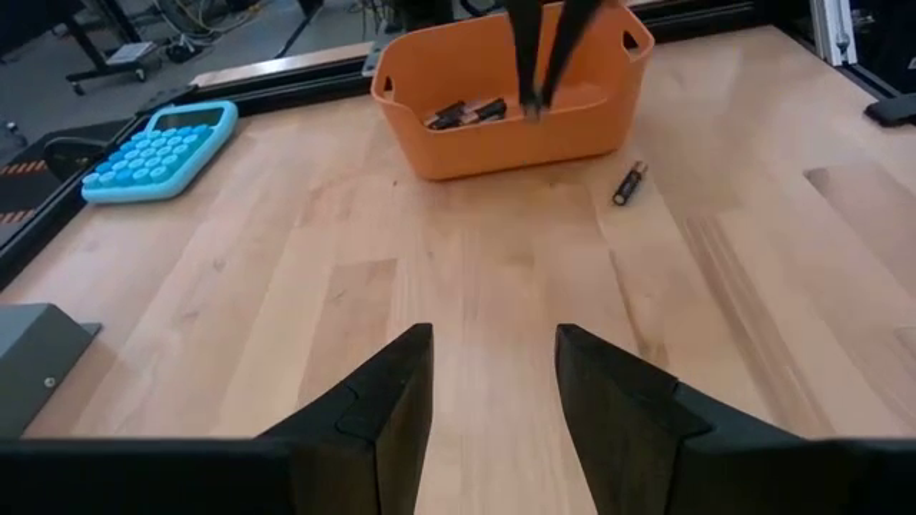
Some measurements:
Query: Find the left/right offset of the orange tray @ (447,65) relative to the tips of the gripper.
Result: Left 2.5 cm.
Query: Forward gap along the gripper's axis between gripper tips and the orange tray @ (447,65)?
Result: 35.9 cm.
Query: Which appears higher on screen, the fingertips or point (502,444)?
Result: The fingertips.
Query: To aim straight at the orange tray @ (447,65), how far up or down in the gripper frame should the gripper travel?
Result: Up 8.0 cm.
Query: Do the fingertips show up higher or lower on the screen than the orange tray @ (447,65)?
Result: Lower.
